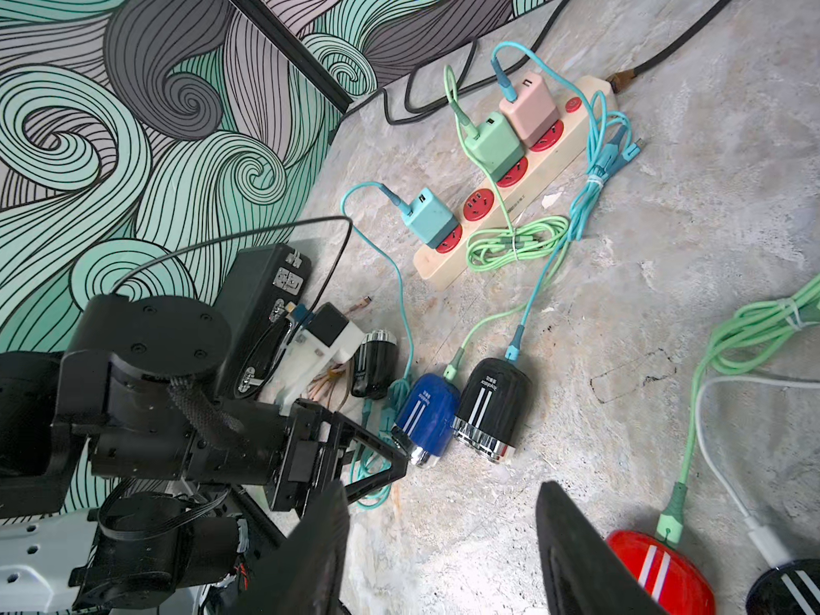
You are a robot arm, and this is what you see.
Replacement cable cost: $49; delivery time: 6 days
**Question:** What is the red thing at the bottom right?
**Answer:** It is a rounded, glossy red device with white stripes and a green cable attached.

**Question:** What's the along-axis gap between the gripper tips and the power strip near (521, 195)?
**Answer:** ~298 millimetres

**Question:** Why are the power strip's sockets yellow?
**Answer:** They're red, not yellow.

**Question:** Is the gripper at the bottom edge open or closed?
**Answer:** The gripper is open, with its two dark fingers spread apart.

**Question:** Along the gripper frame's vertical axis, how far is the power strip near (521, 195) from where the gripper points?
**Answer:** up: 24 millimetres

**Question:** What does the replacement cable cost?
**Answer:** The replacement cable costs $49.

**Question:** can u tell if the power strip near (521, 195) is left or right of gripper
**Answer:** right

